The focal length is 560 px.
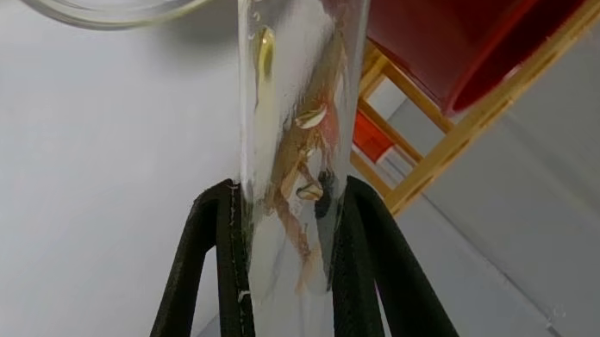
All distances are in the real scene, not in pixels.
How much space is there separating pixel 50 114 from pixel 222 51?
8.3 centimetres

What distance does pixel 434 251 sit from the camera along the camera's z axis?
0.554 m

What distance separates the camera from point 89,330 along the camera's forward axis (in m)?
0.392

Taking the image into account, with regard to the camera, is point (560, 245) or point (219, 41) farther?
point (560, 245)

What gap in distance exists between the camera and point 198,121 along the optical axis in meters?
0.276

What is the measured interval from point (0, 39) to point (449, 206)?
17.94 inches

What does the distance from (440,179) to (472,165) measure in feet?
0.106

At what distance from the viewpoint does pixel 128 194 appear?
0.909 ft

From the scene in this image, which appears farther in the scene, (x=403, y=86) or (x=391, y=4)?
(x=403, y=86)

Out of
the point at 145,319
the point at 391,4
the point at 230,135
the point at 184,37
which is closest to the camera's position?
the point at 391,4

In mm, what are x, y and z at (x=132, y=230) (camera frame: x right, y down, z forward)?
(-97, 36, 314)

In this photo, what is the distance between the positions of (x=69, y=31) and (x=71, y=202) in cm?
10.0

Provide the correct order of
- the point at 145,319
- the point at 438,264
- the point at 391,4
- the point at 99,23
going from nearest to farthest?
the point at 99,23 < the point at 391,4 < the point at 145,319 < the point at 438,264

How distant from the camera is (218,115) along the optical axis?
0.286 meters

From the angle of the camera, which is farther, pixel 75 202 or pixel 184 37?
pixel 75 202

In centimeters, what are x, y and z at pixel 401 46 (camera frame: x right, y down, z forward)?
(3.0, -3.6, 17.7)

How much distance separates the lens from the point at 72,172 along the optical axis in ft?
0.737

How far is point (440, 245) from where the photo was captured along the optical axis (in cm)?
55.2

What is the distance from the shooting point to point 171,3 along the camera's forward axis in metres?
0.131

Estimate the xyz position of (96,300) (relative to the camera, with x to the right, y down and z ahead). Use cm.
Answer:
(-13.6, 8.8, 35.9)

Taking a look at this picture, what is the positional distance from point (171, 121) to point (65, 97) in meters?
0.072

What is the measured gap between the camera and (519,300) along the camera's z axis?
0.521m

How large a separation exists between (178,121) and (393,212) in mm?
145
